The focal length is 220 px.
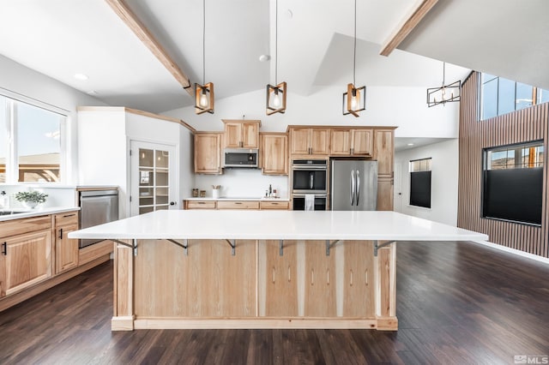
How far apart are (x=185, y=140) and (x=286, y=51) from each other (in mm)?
2383

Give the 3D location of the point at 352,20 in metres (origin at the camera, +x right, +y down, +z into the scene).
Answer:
(0.91, -1.91, 2.55)

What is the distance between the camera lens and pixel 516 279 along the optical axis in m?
2.71

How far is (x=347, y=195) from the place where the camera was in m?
4.05

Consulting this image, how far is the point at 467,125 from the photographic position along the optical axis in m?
4.71

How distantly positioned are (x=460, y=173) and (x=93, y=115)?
7.19m

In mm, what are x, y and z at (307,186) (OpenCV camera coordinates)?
(635, 74, 4180)

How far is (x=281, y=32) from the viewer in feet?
9.29

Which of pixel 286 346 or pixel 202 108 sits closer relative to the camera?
pixel 286 346

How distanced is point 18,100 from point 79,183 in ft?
4.07

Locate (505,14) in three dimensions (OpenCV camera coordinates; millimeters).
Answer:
(1957, -1420, 1839)

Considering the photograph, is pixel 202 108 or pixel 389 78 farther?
pixel 389 78

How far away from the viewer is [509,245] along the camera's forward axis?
3.81 metres

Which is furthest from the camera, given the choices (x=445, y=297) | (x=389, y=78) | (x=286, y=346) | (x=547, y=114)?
(x=389, y=78)

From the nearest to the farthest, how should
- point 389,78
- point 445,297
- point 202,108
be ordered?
point 202,108, point 445,297, point 389,78

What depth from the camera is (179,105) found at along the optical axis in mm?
4602

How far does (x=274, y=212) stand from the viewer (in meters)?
2.30

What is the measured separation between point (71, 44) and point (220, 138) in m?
2.43

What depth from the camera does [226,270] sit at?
5.95 feet

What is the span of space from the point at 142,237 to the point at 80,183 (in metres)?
3.04

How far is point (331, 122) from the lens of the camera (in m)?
4.87

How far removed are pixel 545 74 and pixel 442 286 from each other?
8.48 feet
